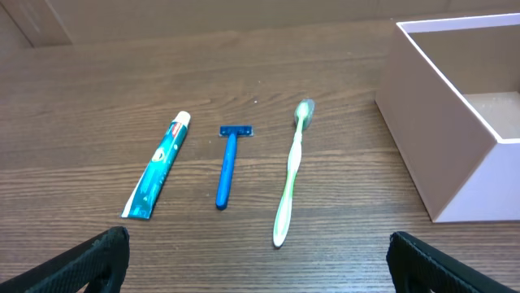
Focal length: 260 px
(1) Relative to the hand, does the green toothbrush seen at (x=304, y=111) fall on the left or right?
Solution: right
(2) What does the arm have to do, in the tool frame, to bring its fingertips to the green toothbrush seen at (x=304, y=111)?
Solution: right: 5.3 centimeters; down: 3.1 centimeters; forward: 24.2 centimeters
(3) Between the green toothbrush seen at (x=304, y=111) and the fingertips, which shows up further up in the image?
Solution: the green toothbrush seen at (x=304, y=111)
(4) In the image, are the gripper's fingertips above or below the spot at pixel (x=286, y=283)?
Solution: above
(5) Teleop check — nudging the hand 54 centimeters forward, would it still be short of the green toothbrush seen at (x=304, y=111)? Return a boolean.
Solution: false
